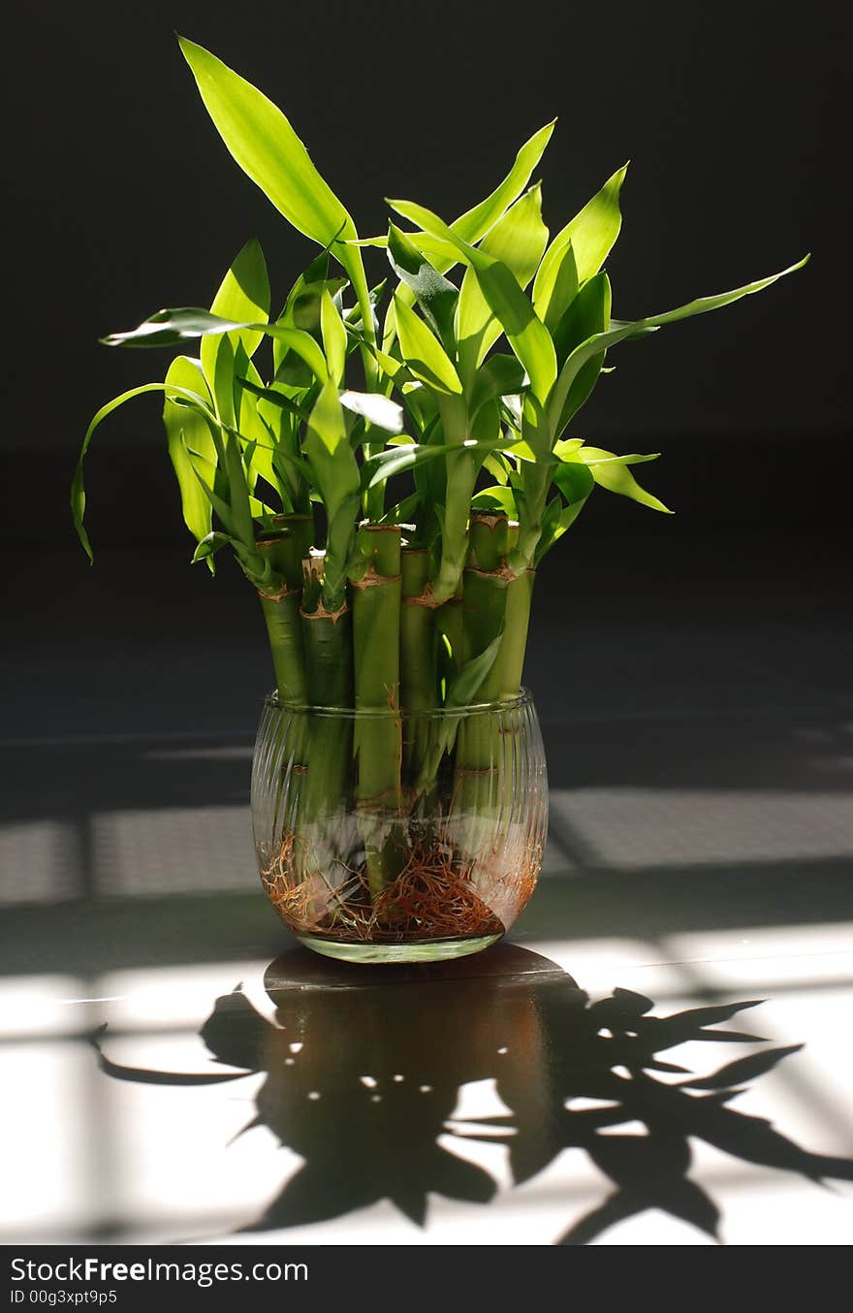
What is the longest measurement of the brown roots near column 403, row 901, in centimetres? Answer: 8.7 centimetres
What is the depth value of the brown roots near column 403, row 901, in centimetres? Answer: 75.5 centimetres
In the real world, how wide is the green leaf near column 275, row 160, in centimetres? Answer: 2.0 centimetres
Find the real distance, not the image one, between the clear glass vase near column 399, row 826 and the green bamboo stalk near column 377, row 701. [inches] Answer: 1.6 inches
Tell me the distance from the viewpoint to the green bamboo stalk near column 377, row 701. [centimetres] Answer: 75.0 centimetres
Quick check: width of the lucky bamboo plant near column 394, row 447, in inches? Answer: 8.8 inches
